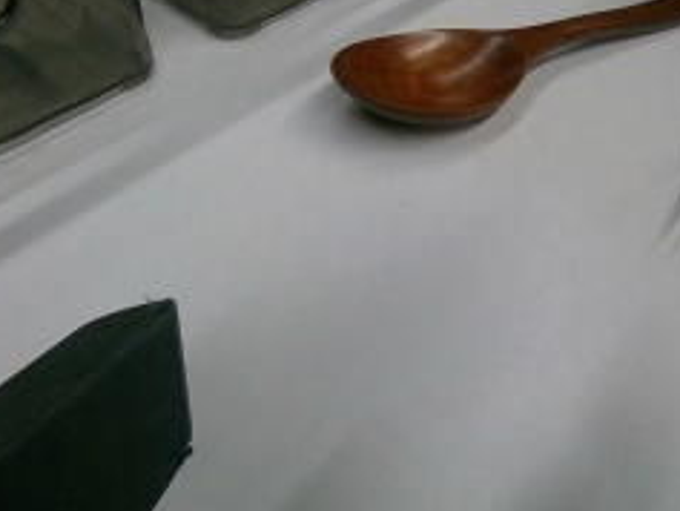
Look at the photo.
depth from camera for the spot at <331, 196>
17 centimeters
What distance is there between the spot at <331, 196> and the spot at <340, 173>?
1 centimeter
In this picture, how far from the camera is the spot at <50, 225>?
17 centimeters
